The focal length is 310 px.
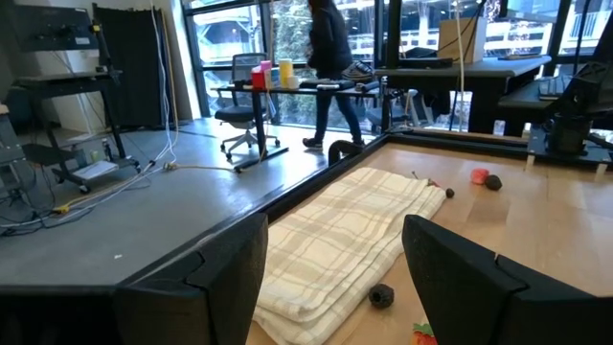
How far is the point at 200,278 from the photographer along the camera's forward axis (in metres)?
0.06

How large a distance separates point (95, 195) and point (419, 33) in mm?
3333

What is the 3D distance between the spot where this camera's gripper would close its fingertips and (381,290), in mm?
218

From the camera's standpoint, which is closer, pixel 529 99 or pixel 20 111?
pixel 529 99

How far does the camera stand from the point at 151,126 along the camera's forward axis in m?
4.02

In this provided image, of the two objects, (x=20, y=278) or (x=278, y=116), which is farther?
(x=278, y=116)

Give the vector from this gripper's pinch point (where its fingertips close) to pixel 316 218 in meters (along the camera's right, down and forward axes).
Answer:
(-0.001, 0.036, 0.287)

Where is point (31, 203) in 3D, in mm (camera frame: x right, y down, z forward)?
(-2139, 215, 2358)

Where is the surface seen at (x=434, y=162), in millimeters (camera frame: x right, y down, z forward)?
(262, -28, 648)

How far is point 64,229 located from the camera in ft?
6.87

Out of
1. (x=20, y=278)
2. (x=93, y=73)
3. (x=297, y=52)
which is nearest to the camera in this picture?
(x=20, y=278)

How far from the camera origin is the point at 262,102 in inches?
124.59

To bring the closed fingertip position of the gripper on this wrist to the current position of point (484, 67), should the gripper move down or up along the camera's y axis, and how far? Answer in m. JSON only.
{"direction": "up", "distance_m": 0.368}

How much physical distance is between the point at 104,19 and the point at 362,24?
2872 mm

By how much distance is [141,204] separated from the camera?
93.09 inches

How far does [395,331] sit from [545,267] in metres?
0.20

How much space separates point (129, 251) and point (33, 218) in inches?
41.18

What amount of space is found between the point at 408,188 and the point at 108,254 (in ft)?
6.35

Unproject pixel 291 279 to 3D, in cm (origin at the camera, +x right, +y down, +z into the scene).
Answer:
(-1.7, 10.0, 30.0)

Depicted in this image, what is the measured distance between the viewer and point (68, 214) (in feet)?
7.48

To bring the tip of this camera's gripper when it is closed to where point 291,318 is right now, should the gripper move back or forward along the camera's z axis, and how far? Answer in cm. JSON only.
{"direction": "forward", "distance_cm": 15.1}

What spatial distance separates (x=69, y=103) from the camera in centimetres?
375.8

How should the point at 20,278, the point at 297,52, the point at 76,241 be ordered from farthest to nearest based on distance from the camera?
the point at 297,52 → the point at 76,241 → the point at 20,278

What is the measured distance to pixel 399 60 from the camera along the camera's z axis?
46.77 inches

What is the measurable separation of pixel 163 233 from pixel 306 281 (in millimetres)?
1936

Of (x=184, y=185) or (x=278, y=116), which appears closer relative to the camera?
(x=184, y=185)

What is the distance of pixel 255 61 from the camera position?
125.89 inches
